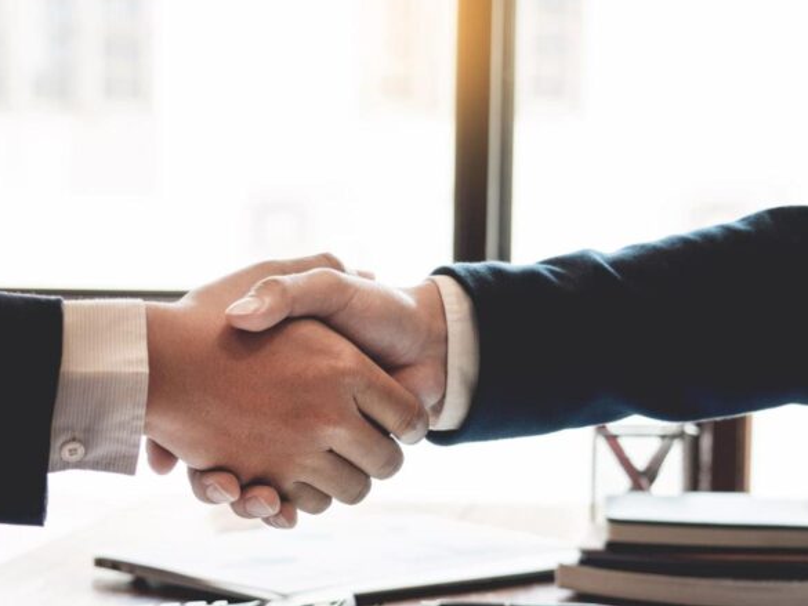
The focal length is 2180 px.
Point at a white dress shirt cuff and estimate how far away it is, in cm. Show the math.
Position in the image: (101, 387)
Opposite edges: (91, 471), (111, 300)
Span in pixels = sqrt((111 - 91)**2 + (471 - 300)**2) = 172 px
Actual span ~ 8.5 cm
Depth = focal length * actual span / span in pixels = 2180 * 8.5 / 172 = 107.7 cm
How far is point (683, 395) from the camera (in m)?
1.226
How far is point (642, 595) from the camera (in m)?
1.243
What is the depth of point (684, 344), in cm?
121.7
